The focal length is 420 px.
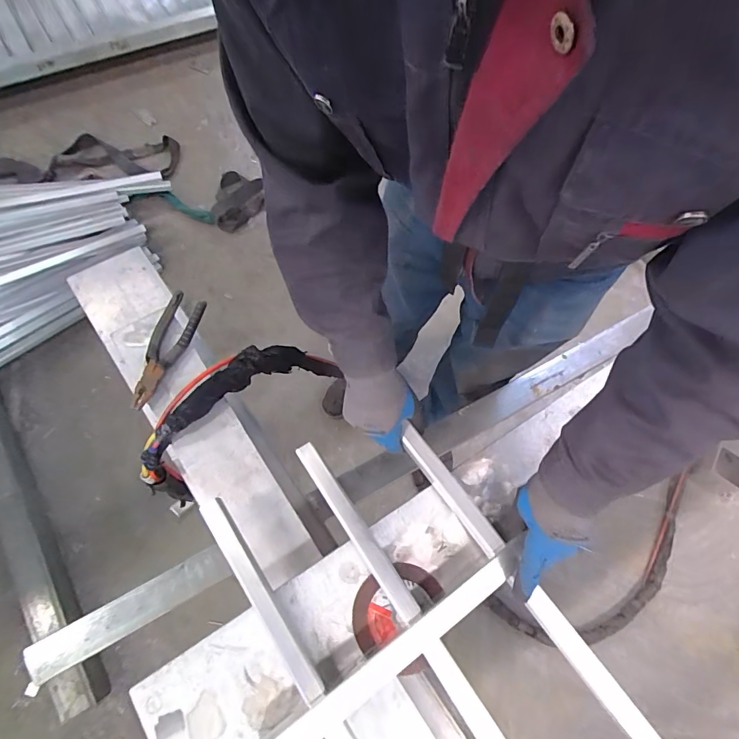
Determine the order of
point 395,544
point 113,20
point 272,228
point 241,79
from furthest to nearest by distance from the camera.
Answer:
point 113,20, point 395,544, point 272,228, point 241,79

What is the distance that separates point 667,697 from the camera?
1121 mm

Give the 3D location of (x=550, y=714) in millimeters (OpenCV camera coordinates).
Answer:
(485, 930, 1093)

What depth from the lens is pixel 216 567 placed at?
700mm

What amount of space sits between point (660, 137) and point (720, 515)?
1.55 metres

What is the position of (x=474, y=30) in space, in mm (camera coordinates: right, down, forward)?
(48, -157, 206)

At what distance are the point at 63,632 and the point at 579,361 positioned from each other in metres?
1.06

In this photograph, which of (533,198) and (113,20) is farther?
(113,20)

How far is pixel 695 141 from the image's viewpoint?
20.4cm

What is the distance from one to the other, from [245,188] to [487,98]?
152.7 centimetres

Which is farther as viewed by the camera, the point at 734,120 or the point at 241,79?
the point at 241,79

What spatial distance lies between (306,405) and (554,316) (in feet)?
2.77

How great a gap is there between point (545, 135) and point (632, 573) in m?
1.38

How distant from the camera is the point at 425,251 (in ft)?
2.23

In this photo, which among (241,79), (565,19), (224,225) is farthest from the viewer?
(224,225)

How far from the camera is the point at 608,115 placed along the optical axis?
21.8 cm

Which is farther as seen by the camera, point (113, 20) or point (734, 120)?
point (113, 20)

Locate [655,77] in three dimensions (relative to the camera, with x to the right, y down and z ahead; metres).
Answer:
(0.125, -0.127, 0.195)

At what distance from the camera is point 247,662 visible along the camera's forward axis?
48.0 centimetres

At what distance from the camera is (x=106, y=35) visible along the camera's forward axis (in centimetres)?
61.0

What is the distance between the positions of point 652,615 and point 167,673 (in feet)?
4.27

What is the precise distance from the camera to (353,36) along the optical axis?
274 mm

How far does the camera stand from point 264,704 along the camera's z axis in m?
0.47
